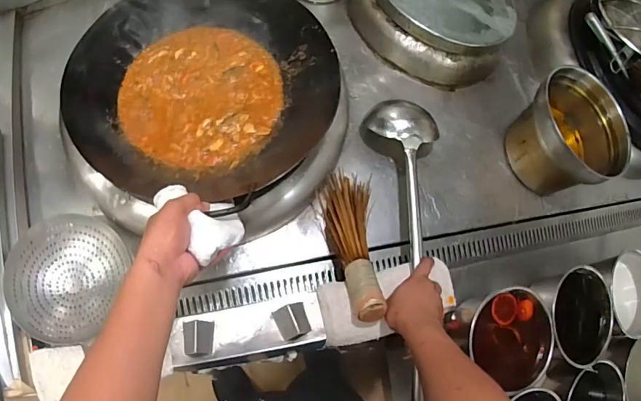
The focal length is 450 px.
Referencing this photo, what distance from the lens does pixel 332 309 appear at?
0.729 metres

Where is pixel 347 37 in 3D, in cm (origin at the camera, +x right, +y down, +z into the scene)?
(7.8, -38.3, 100.7)

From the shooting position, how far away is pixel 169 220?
51.7 centimetres

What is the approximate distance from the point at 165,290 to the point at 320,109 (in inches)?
15.40

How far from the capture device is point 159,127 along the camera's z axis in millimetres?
709

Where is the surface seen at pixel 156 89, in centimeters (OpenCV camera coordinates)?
(-27.6, -20.3, 73.5)

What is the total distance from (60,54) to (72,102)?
0.371 metres

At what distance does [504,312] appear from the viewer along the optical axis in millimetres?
692

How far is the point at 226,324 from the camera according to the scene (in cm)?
70.6

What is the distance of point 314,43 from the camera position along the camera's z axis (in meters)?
0.722

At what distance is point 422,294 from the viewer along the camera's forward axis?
0.693 m

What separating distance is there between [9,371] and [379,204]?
776 mm

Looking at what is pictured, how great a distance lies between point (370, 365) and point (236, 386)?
0.501 metres

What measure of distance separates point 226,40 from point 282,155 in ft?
0.826

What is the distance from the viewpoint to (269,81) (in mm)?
762

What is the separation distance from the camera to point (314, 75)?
73.6cm

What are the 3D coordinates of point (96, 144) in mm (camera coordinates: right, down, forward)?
(-344, -99, 638)
